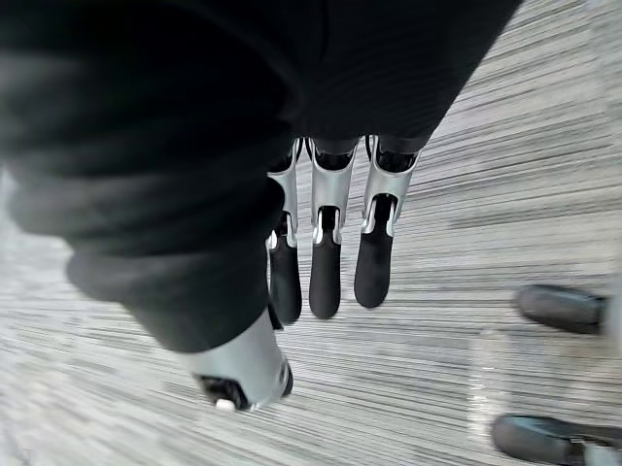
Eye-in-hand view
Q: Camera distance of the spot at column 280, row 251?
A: 13.1 centimetres
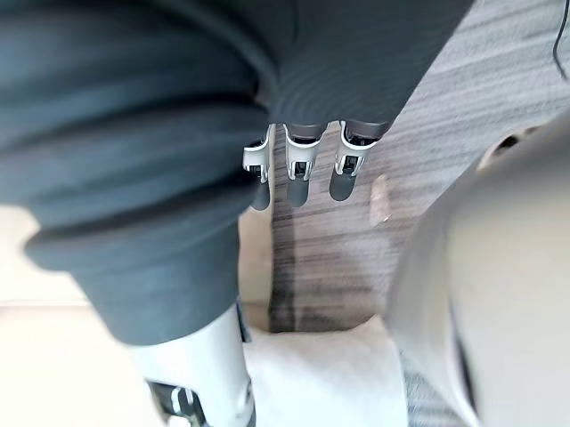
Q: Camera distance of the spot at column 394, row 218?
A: 53.6 centimetres
